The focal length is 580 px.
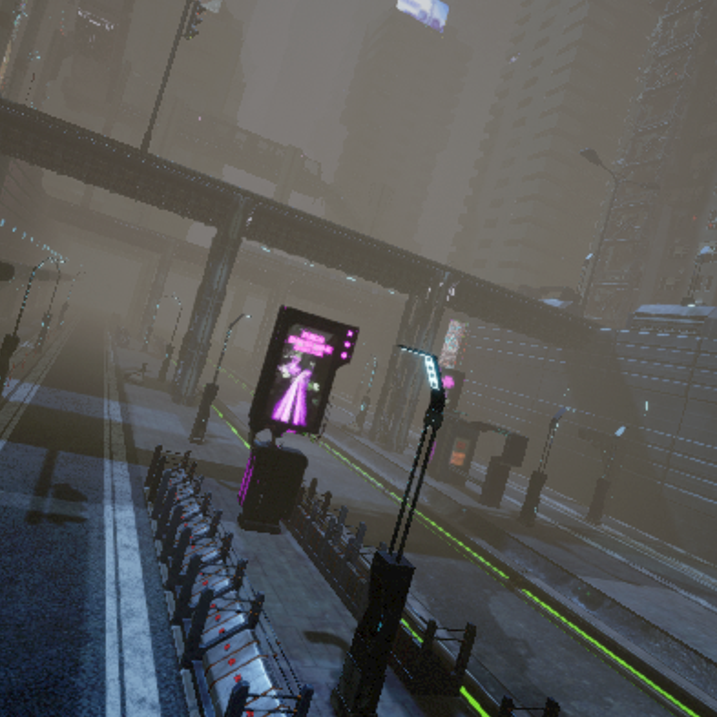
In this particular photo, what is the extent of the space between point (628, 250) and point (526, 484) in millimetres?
29526

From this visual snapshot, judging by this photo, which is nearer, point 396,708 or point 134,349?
point 396,708

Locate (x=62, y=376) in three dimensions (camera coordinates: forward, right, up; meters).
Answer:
(29.71, -15.40, -0.87)

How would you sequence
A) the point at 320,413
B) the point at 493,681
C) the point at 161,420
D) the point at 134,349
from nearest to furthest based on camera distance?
the point at 493,681 → the point at 320,413 → the point at 161,420 → the point at 134,349

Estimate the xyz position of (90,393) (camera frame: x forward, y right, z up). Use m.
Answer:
(27.62, -12.95, -1.60)

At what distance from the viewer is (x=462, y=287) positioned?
37625 millimetres

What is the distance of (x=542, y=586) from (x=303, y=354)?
11.6 metres

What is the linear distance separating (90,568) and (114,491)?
467cm

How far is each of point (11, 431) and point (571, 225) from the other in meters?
74.2

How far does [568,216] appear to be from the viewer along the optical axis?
7741 cm

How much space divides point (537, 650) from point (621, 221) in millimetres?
53030

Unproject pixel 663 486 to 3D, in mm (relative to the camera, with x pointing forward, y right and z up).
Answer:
(35393, 17666, -7315)

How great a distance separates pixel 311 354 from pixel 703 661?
45.2ft

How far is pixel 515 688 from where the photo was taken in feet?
46.5

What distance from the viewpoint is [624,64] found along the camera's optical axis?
78923mm

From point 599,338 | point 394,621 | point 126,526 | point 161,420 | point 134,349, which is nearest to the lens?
point 394,621

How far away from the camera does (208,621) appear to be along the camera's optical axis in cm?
979

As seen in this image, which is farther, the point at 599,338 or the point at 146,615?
the point at 599,338

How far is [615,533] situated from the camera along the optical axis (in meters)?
32.3

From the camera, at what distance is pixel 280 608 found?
39.3 ft

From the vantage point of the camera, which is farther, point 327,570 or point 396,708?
point 327,570

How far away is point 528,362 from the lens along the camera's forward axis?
47839 millimetres

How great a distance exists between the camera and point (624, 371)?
39600mm
